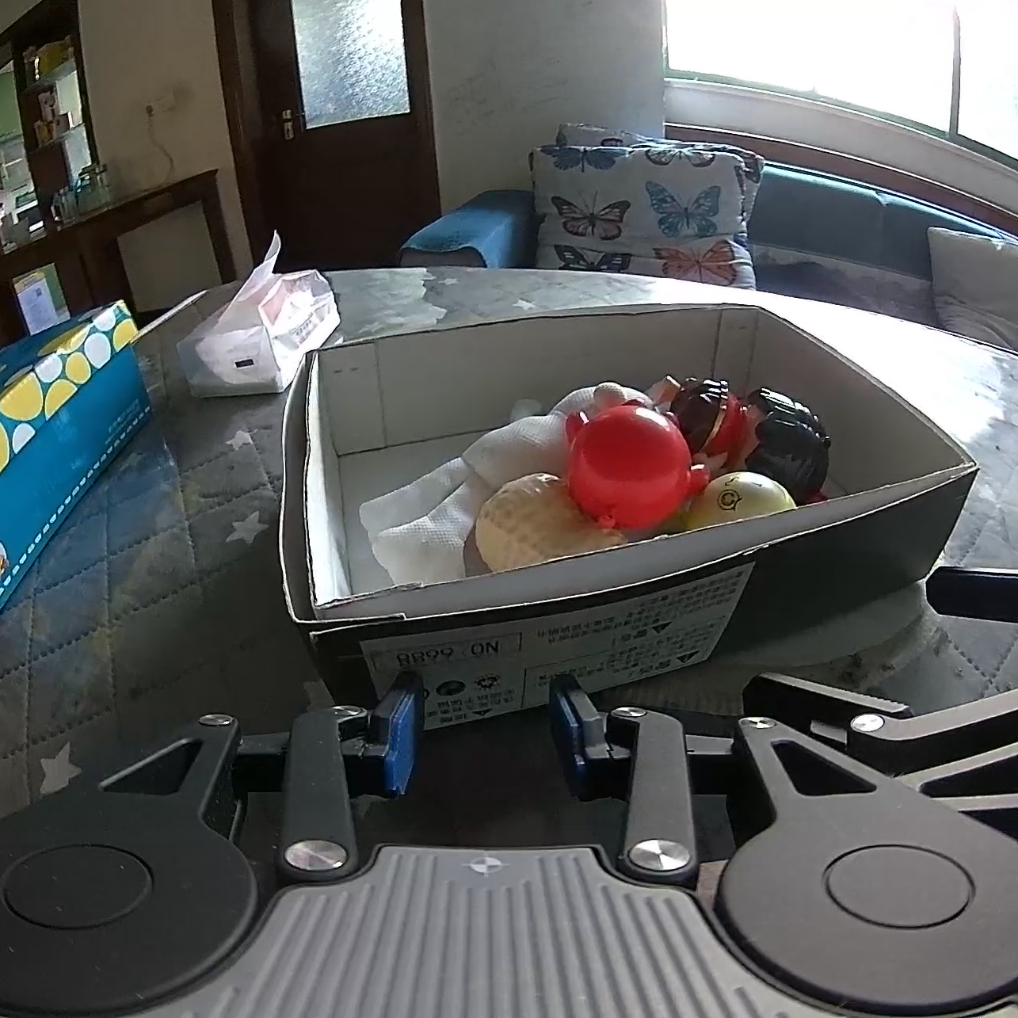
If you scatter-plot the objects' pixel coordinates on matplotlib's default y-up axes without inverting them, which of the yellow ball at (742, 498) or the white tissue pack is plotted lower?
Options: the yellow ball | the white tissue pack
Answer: the white tissue pack
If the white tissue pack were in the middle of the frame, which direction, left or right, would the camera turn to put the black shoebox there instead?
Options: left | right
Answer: right
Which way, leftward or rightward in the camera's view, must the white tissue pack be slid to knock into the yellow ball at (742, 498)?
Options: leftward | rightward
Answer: rightward
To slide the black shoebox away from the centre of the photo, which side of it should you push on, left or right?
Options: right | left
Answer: left
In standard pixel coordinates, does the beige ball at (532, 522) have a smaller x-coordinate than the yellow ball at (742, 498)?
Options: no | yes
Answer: yes
